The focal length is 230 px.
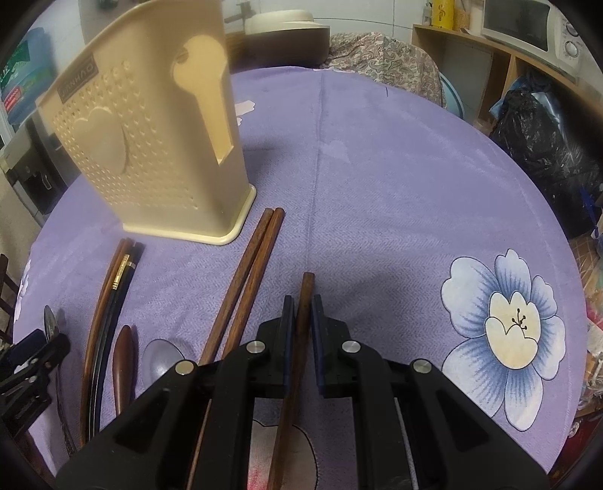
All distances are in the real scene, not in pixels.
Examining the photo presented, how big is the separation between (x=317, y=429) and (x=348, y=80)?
46.7 cm

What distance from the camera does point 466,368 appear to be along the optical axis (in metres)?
0.095

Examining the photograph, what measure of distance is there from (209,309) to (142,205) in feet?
0.298

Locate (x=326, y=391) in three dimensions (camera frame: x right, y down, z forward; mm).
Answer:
(8, 48, 65)

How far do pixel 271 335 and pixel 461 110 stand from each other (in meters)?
1.036

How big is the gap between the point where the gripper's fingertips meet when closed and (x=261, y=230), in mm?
60

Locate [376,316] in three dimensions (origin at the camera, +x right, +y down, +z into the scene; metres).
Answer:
(0.042, 0.041, 0.122)

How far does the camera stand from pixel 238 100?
331 millimetres

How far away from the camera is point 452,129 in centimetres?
24.2

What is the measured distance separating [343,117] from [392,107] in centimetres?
8.9

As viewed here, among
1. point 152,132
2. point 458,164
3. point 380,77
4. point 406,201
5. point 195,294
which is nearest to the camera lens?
point 152,132

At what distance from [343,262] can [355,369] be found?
8.2 cm

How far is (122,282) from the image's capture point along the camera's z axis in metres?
0.138

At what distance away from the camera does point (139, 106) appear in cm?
7.0

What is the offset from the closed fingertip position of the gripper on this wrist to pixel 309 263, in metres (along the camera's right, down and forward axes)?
(0.004, -0.024, 0.016)

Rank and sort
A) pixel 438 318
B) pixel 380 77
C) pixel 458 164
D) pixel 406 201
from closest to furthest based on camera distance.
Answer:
pixel 438 318 → pixel 406 201 → pixel 458 164 → pixel 380 77

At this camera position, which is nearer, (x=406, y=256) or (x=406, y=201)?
(x=406, y=256)

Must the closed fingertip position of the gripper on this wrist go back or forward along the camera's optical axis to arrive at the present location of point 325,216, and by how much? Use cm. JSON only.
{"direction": "forward", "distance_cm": 3.7}

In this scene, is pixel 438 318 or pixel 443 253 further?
pixel 443 253

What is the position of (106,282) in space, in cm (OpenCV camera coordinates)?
(-16.0, 3.1, 13.8)

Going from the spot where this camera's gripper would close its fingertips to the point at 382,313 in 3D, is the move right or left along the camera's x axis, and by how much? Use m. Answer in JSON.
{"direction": "right", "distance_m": 0.045}

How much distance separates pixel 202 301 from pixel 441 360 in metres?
0.149

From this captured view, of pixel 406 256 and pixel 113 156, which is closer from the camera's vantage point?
pixel 113 156

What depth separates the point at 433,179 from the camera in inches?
7.22

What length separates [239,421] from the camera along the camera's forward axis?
4.4 cm

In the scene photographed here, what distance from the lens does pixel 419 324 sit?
0.116 metres

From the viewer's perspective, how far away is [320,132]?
0.774ft
